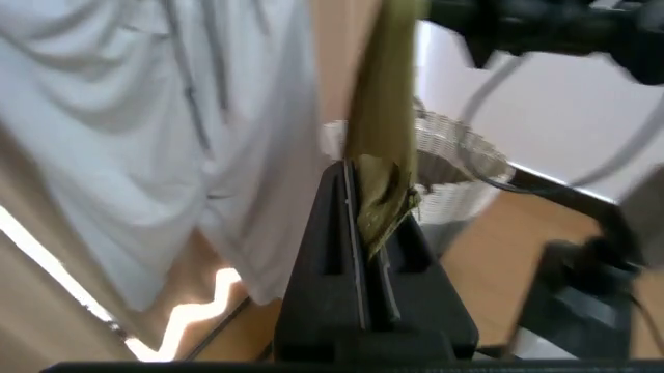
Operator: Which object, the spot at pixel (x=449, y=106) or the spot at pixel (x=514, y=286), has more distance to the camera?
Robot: The spot at pixel (x=449, y=106)
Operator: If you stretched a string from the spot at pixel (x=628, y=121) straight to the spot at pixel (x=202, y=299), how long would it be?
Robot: 1.495 metres
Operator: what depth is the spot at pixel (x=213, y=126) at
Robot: 0.453 metres
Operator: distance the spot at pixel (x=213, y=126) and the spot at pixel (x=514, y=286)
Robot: 1.073 metres
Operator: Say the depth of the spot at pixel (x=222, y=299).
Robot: 1.062 metres
